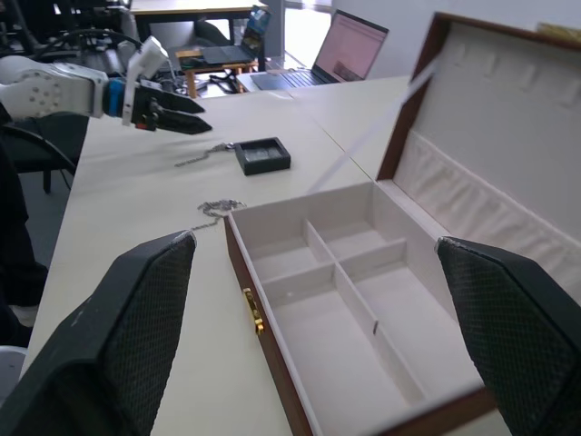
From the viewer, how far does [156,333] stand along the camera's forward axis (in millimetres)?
73

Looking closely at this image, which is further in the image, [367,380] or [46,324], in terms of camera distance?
[46,324]

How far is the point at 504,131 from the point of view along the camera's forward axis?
0.267 metres

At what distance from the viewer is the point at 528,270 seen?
0.074 metres

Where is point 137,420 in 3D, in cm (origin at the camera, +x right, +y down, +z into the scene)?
(-2.8, 3.8, 6.5)

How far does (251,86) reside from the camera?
1134mm

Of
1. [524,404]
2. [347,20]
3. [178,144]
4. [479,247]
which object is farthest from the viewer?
[347,20]

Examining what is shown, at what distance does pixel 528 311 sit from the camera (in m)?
0.067

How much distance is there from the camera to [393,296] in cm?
32.3

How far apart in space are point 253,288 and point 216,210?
0.181 metres

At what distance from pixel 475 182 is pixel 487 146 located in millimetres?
29

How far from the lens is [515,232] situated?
26.3cm

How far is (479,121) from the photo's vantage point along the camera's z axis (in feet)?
0.938

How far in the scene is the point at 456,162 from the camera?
309 millimetres

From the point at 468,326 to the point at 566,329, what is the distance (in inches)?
1.12

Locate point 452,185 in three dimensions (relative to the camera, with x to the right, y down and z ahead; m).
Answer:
(0.145, -0.027, 0.314)

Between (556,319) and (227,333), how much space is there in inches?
10.54

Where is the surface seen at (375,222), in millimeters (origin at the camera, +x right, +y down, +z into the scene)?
(94, 7, 390)

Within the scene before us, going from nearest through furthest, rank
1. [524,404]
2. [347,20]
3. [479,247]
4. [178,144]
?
1. [524,404]
2. [479,247]
3. [178,144]
4. [347,20]

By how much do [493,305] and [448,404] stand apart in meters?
0.158

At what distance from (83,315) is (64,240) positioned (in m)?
0.393

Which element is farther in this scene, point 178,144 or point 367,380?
point 178,144

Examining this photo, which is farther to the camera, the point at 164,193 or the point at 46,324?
the point at 164,193
